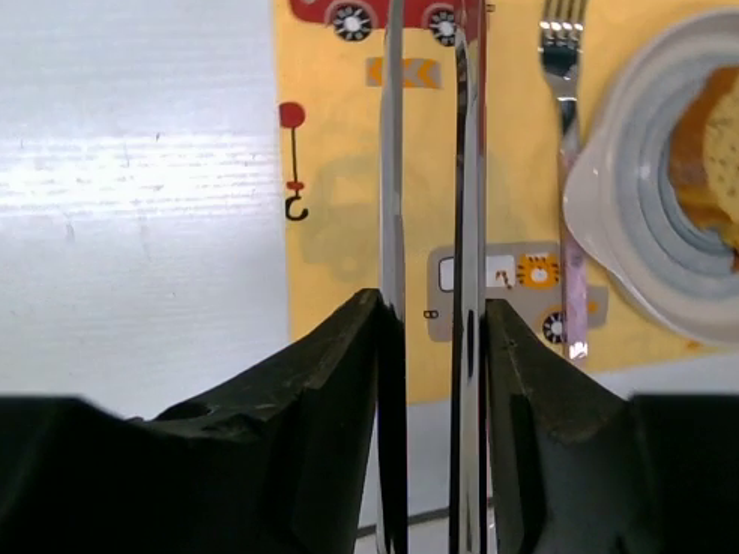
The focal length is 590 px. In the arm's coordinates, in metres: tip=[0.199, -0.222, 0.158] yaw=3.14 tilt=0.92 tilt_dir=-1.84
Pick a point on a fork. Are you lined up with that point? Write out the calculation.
Fork: at (570, 104)
Going straight down, the gripper lands at: (346, 276)
Error right in the picture ≈ 0.117 m
Error up in the picture ≈ 0.091 m
Picture right, in the arm's axes = (cos(yaw), sin(yaw)) = (cos(3.14), sin(3.14)) = (-1.000, 0.002)
Picture up, in the arm's axes = (-sin(yaw), cos(yaw)) = (-0.002, -1.000)
Move = error right × picture right + error up × picture up = 0.117 × (-1.000, 0.002) + 0.091 × (-0.002, -1.000) = (-0.117, -0.091) m
Target = tip + move = (0.199, -0.222) + (-0.117, -0.091) = (0.082, -0.313) m
Length of the move = √((-0.117)² + (-0.091)²) = 0.148 m
Lined up (within 0.02 m)? 0.148 ≥ 0.02, so no
